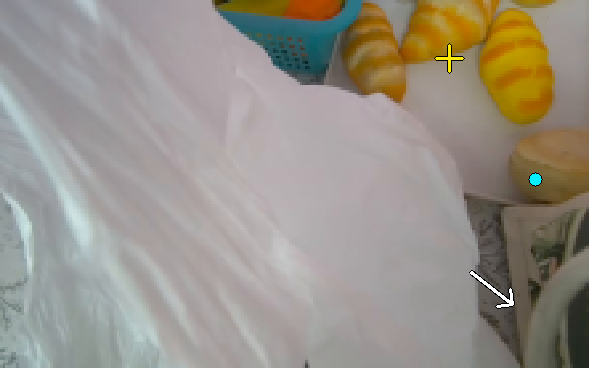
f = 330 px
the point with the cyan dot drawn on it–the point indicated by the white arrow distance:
10.3 cm.
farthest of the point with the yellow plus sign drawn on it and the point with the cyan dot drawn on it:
The point with the yellow plus sign drawn on it.
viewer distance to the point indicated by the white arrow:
28.6 cm.
